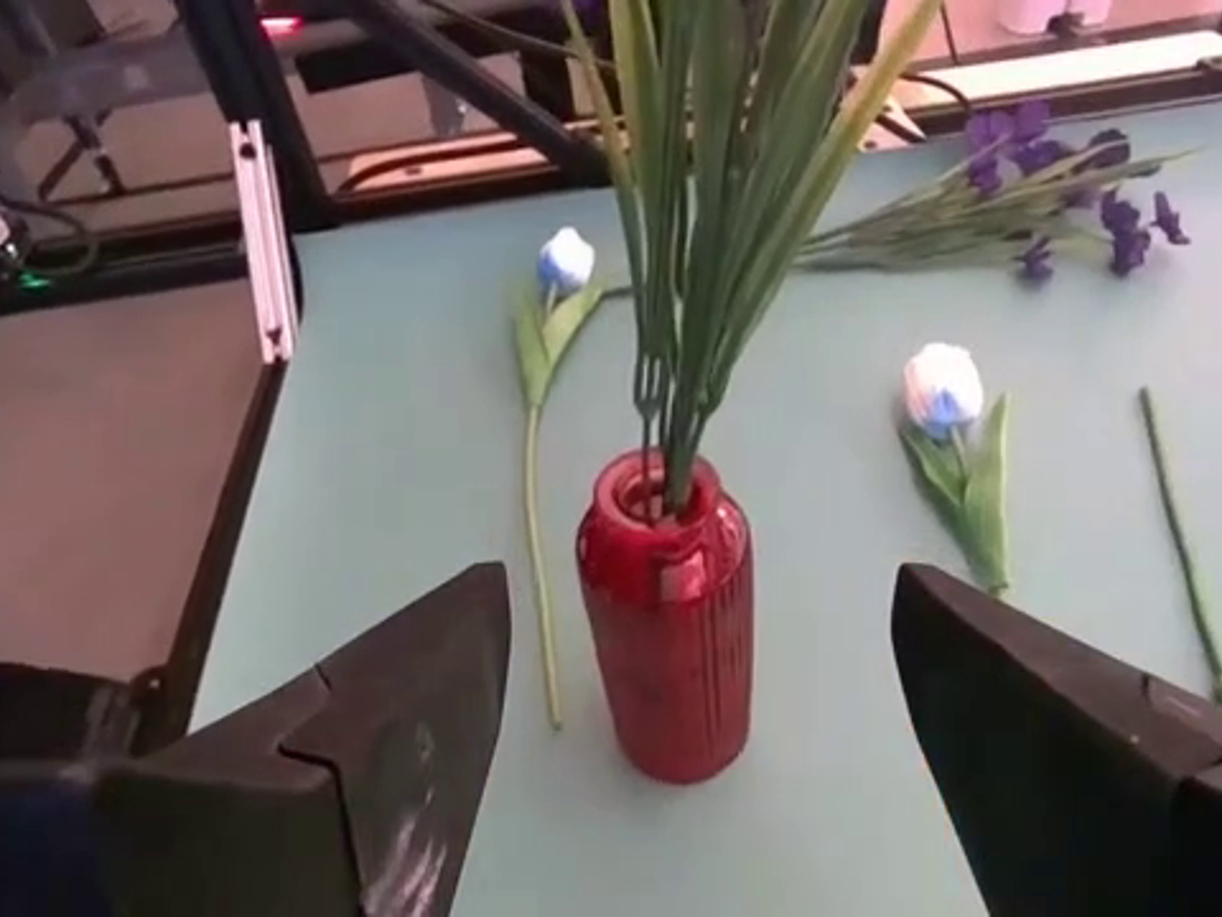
If a radar at the camera scanned the scene, which of the red vase or the purple artificial flower @ (1164, 220) would give the longer echo delay?
the purple artificial flower
Tap the red vase on its right side, camera view. Does the red vase end up farther or closer, relative to the purple artificial flower @ (1164, 220)?
farther
If this shot were displayed unmirrored, unlike a selfie preview, is the red vase on the left or right of the purple artificial flower @ (1164, 220)?
left
